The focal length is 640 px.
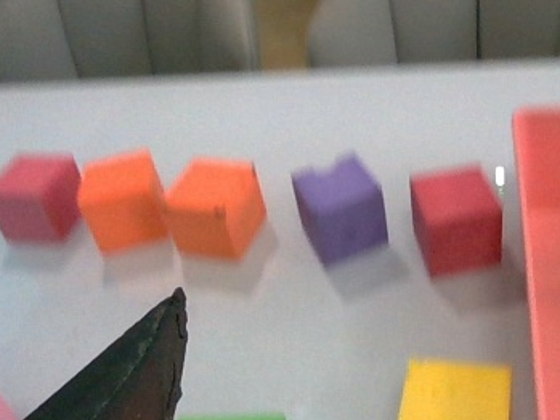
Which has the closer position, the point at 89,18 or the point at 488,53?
the point at 488,53

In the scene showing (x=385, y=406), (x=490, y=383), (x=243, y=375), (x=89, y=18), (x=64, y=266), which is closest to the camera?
(x=490, y=383)

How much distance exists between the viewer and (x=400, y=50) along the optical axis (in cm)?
97.3

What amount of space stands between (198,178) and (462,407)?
12.18 inches

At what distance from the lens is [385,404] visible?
433 millimetres

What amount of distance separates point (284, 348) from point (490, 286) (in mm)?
165

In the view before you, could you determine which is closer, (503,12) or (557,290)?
(557,290)

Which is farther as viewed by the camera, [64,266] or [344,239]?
[64,266]

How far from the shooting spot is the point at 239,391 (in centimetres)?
46.8

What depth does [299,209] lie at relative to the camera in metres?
0.560

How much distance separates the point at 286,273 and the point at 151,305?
0.113 metres

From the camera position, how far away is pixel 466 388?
0.351 metres

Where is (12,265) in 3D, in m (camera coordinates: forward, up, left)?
(0.625, -0.049, 0.241)

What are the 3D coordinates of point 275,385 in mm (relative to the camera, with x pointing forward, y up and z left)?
(465, -123, 2)

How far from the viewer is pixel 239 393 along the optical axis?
0.467 m

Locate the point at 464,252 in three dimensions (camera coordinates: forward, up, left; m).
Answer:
(0.487, -0.033, -0.143)

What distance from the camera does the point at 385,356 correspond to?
1.517ft

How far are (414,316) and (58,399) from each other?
426 millimetres

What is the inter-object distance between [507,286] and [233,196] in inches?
9.20

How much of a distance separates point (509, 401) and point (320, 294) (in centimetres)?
20.7

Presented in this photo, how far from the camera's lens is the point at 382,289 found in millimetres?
512

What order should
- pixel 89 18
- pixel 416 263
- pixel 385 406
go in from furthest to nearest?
pixel 89 18
pixel 416 263
pixel 385 406

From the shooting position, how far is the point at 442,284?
50.1cm
